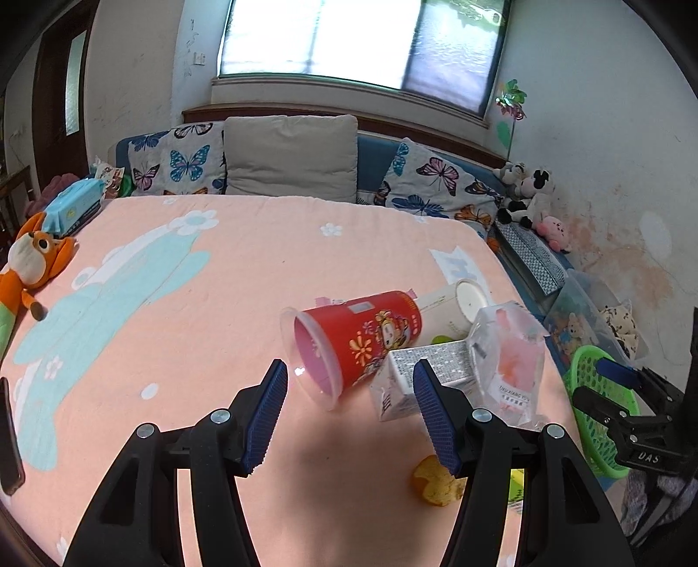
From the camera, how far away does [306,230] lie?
17.54 inches

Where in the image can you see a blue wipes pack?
[74, 207]

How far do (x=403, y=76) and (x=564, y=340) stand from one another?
1895 millimetres

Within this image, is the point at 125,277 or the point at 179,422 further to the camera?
the point at 125,277

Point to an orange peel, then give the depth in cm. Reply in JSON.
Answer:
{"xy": [436, 480], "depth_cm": 17.4}

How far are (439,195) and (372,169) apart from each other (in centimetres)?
32.8

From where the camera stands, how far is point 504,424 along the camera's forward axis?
67 millimetres

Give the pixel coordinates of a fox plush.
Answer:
(31,266)

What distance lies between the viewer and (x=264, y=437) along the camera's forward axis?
0.080 m

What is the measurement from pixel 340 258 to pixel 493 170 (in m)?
1.297

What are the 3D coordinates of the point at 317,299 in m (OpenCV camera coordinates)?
(-0.038, 0.003, 0.328)

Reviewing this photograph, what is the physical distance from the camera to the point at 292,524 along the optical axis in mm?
146

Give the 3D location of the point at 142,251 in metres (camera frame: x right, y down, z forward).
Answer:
(-0.335, -0.074, 0.339)

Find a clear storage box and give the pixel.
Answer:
[598,323]

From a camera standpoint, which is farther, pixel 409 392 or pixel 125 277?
pixel 125 277

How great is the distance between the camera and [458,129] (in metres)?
1.586

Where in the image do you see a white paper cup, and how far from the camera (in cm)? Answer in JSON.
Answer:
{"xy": [454, 310], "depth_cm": 24.0}

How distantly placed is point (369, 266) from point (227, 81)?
1901 mm

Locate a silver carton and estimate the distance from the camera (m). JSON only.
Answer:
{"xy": [445, 361], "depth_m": 0.212}

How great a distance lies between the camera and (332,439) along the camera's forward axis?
209 millimetres

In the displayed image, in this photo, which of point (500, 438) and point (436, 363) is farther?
point (436, 363)

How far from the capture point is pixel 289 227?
1.455 ft

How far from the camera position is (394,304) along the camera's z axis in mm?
238
